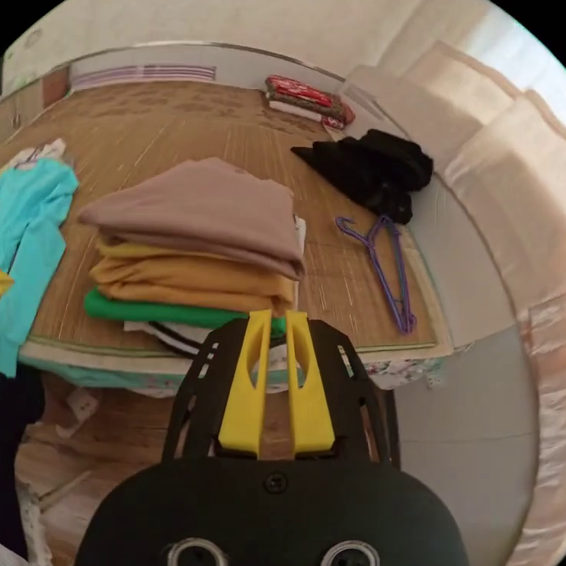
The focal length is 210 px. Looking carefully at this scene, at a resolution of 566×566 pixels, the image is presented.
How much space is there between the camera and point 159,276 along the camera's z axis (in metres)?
0.230

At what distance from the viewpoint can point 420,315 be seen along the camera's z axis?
515mm

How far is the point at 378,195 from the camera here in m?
0.650

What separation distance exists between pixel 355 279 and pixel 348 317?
0.103 meters

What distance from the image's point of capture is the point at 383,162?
60.8cm

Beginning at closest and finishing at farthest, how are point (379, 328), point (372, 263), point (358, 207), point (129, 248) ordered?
point (129, 248), point (379, 328), point (372, 263), point (358, 207)

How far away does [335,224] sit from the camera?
22.44 inches

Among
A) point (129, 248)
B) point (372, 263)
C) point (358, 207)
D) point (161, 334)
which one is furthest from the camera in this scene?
point (358, 207)

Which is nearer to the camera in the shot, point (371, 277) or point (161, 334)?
point (161, 334)

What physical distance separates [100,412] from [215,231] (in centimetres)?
88.6

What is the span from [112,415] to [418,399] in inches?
51.14

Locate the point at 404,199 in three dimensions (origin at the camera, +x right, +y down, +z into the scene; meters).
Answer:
(0.418, -0.302, 0.652)

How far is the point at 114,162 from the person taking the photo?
46.0cm

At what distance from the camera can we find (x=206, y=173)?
281 millimetres

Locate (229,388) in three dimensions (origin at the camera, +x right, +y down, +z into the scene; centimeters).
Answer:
(-1.9, 3.8, 6.9)

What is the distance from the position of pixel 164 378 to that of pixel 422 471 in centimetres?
114.0

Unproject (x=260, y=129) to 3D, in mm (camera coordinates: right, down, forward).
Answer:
(-92, -689, 820)

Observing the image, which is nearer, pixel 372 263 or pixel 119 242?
pixel 119 242

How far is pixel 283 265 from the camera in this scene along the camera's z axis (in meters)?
0.244

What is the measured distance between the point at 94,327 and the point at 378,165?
2.843 ft

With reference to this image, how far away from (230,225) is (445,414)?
101.1 cm

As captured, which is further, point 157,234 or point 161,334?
point 161,334

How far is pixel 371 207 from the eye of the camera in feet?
2.205
